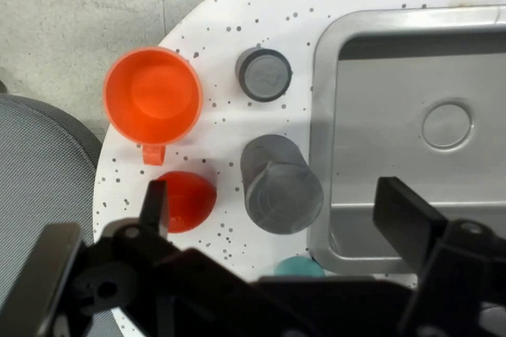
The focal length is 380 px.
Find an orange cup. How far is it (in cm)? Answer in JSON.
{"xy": [151, 82], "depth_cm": 25.8}
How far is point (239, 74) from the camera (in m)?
0.208
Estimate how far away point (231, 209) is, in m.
0.284
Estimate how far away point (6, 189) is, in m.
0.392
